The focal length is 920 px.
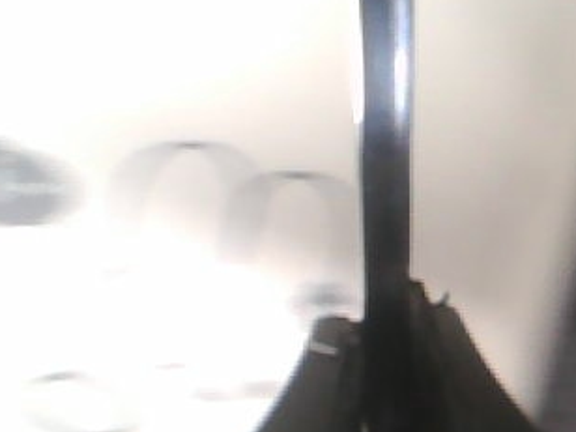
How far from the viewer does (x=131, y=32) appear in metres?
0.18

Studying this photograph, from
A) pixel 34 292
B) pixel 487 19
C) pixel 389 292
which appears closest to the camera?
pixel 389 292

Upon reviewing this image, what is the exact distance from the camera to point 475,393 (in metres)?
0.09

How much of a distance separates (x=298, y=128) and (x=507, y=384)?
7.0 centimetres

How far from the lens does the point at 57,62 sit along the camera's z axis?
0.19 m

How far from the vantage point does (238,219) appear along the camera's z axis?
0.19 m

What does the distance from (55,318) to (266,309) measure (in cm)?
4.4

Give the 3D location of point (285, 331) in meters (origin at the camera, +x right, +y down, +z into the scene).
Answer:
(0.000, 0.024, 0.199)

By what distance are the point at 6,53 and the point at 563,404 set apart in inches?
5.37

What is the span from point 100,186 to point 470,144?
3.00 inches

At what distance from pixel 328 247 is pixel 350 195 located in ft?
0.04

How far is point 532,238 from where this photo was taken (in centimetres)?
18.8

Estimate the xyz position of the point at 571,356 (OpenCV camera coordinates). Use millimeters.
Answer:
(60, 30, 195)

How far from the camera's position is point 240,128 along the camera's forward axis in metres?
0.19

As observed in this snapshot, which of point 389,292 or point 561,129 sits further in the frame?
point 561,129

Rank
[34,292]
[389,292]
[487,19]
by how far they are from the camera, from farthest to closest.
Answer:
1. [34,292]
2. [487,19]
3. [389,292]

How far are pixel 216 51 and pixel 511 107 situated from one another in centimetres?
6.1

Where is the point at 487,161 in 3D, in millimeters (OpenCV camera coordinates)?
(41, -11, 185)

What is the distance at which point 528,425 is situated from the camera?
0.284 ft

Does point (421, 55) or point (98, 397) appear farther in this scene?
point (98, 397)

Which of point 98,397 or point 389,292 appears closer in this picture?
point 389,292

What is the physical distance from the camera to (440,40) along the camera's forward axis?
179 mm

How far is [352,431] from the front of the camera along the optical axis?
8.8 cm
